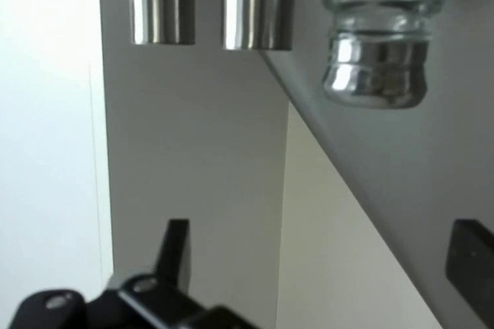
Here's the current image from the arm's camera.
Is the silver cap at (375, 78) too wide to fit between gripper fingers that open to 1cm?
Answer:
yes
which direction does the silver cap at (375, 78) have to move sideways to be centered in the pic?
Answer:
left
